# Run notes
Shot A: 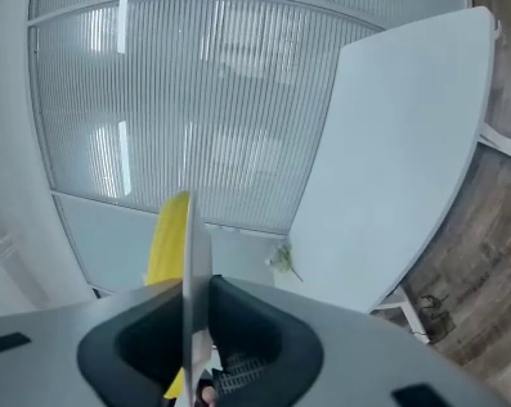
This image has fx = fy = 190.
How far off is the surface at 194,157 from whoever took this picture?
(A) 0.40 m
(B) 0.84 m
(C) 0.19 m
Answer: B
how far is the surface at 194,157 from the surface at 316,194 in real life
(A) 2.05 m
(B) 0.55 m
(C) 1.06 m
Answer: B
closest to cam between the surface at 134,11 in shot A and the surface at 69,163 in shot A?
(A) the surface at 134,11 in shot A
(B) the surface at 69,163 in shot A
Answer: A
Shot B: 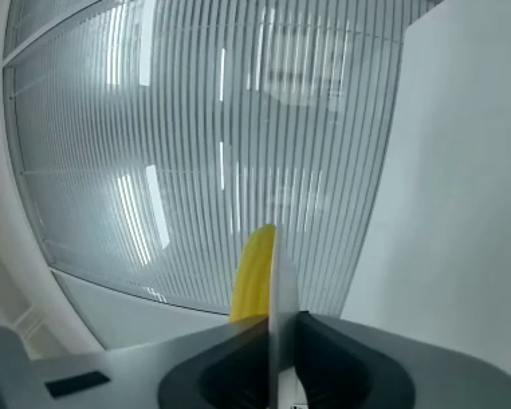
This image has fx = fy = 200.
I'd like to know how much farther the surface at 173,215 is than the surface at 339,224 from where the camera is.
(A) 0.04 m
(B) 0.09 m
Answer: B
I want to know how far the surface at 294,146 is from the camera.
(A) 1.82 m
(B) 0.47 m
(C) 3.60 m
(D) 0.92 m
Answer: B
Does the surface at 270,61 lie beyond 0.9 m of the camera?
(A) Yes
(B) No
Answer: B
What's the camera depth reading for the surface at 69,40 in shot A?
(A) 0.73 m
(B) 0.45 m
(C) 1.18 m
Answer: B
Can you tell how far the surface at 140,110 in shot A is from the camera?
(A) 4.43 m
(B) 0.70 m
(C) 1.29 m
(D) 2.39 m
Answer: B
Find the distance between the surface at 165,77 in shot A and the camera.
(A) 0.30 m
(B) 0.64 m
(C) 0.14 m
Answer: B
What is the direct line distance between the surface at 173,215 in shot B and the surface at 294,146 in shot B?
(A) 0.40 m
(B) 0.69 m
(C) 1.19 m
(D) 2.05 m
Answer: A
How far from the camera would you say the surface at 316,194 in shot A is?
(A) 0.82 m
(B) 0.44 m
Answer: A
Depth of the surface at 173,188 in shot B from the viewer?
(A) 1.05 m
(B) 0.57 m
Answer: B
